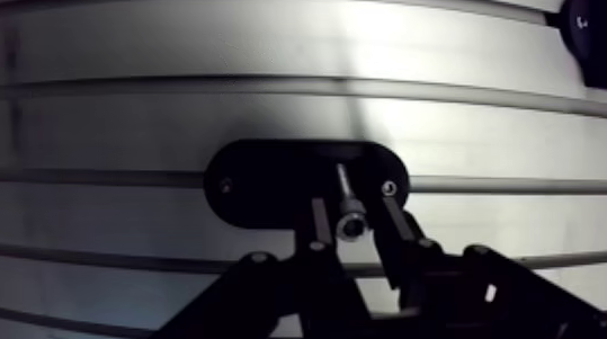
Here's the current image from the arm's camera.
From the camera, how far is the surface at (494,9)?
21.7 cm
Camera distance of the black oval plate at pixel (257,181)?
21.0 cm
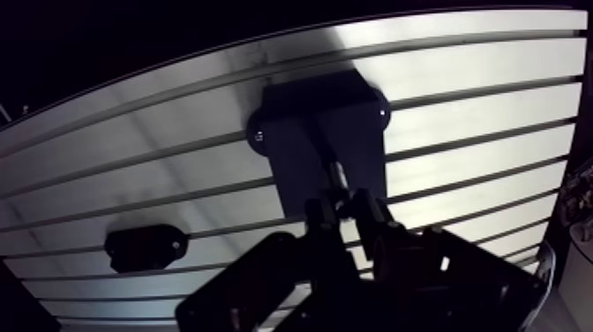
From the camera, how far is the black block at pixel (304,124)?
20.1 cm
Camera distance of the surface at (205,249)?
35.4 cm
